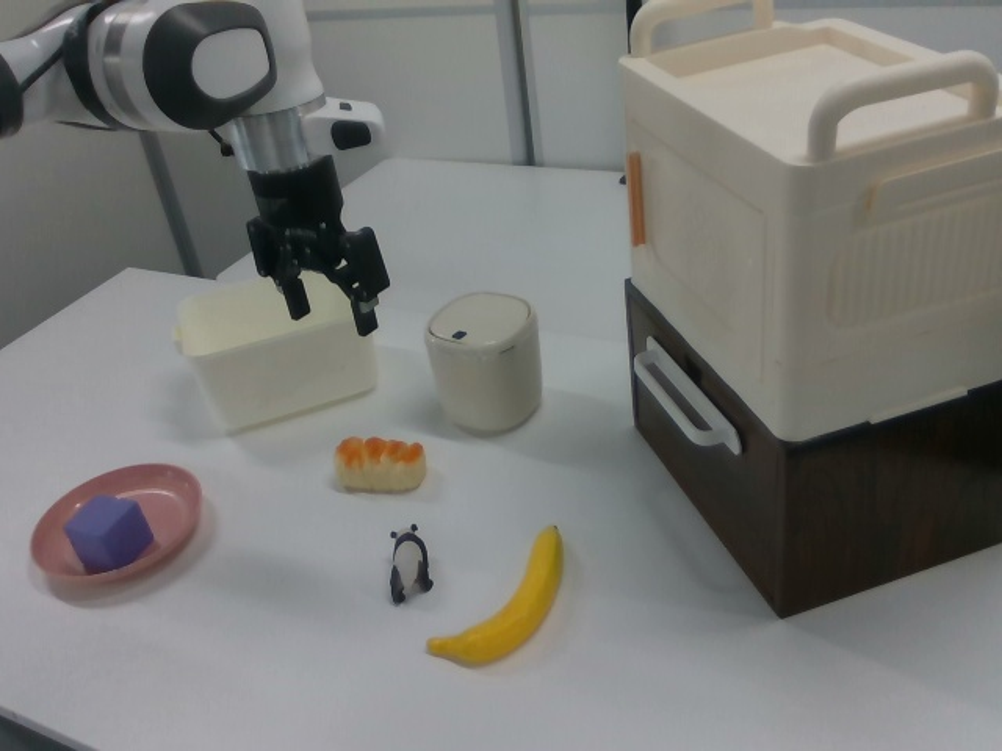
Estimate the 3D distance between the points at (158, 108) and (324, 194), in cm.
17.2
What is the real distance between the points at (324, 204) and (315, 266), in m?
0.067
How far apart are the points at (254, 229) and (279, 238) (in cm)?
3.1
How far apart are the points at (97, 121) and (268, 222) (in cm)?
15.8
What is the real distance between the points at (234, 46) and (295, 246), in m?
0.211
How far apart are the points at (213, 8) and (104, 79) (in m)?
0.095
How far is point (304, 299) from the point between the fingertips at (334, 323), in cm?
4.7
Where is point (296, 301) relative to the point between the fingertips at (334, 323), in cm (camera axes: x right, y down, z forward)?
-3.9, -2.2, 1.4
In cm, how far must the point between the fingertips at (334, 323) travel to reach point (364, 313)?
5.8
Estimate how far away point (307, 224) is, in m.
0.825
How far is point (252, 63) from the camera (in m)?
0.712
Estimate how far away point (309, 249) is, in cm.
84.8
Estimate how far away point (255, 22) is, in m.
0.713
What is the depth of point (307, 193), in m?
0.814
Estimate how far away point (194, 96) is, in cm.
68.3
